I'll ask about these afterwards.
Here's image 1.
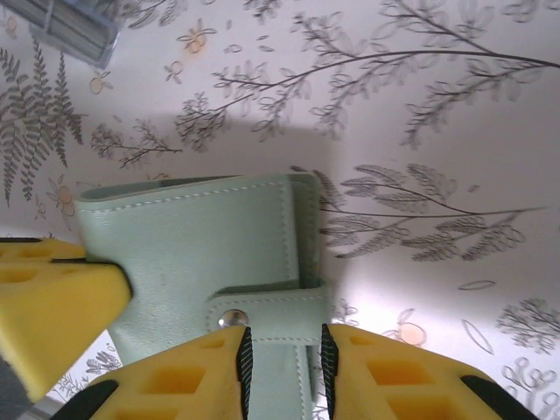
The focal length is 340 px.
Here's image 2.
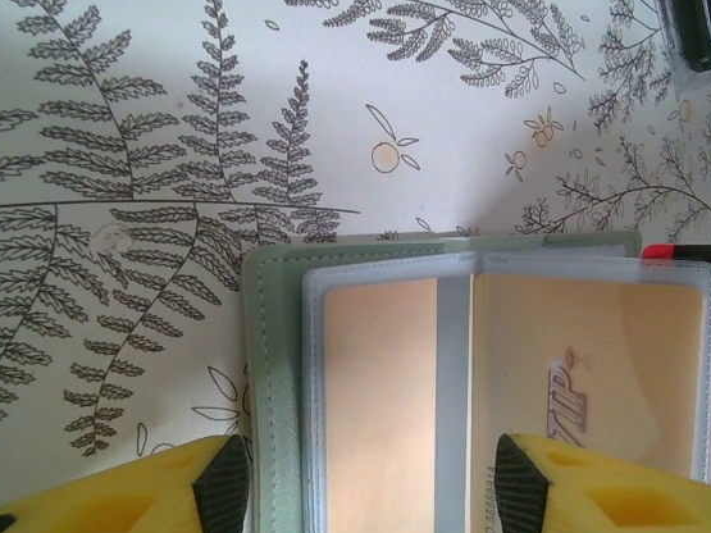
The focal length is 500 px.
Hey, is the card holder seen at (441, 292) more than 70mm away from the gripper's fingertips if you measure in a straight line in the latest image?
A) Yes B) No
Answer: B
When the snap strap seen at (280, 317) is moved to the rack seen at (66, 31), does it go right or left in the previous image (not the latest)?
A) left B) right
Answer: A
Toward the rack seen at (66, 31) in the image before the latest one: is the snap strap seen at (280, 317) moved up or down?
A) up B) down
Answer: A
